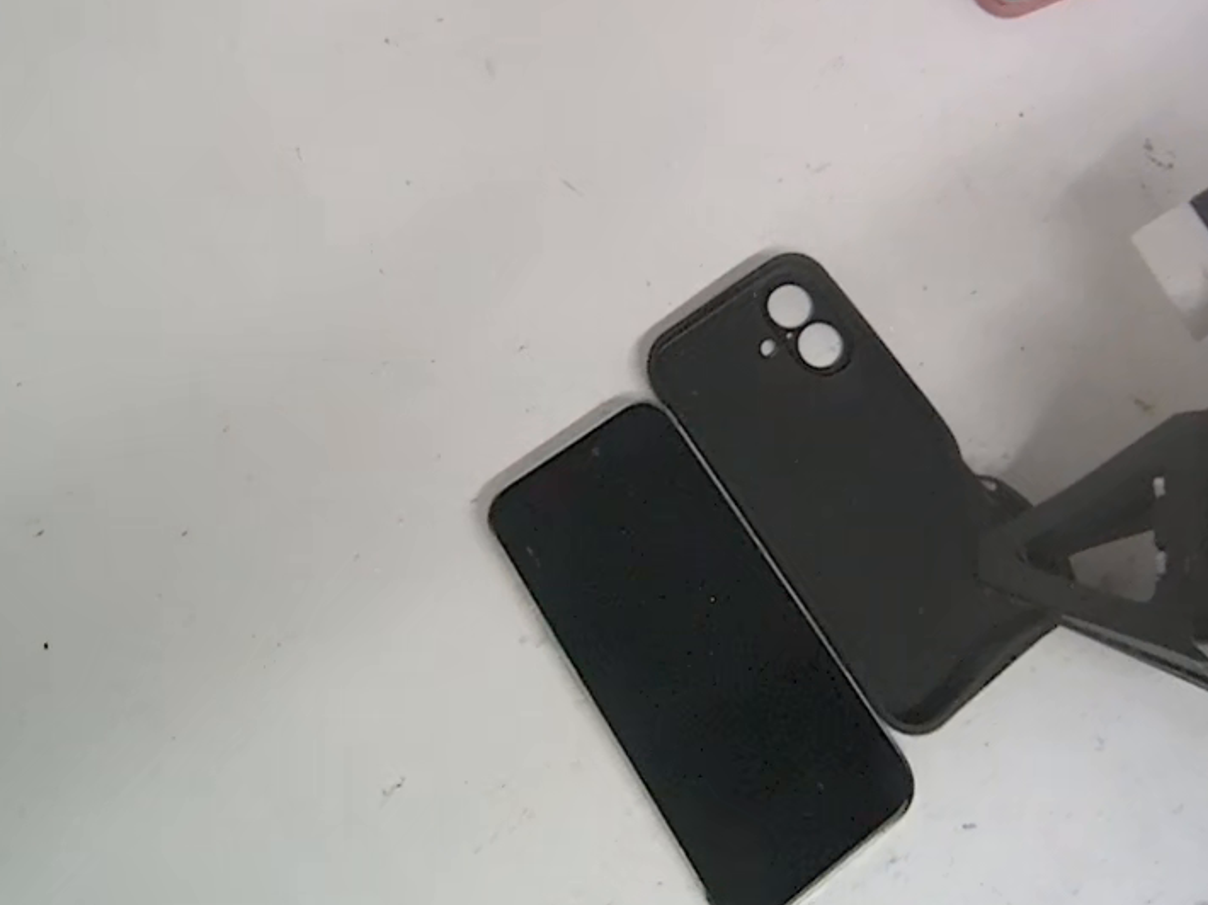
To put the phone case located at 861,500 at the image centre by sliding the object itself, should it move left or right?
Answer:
Left.
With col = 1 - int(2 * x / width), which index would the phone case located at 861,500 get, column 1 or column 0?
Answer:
Column 0.
